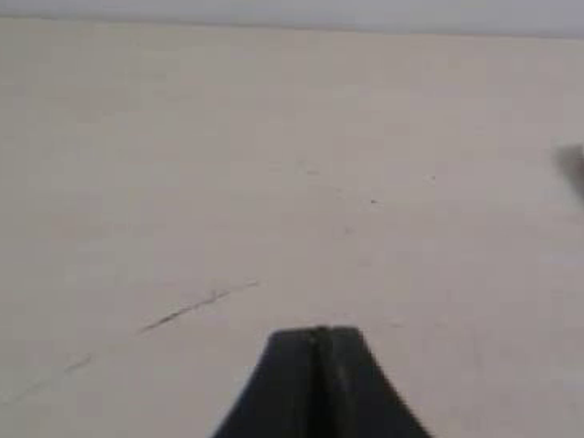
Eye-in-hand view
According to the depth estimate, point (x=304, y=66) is 0.625 m from the camera.
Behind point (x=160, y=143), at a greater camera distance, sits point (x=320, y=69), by 0.108 m.
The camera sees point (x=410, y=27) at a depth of 0.694 m.
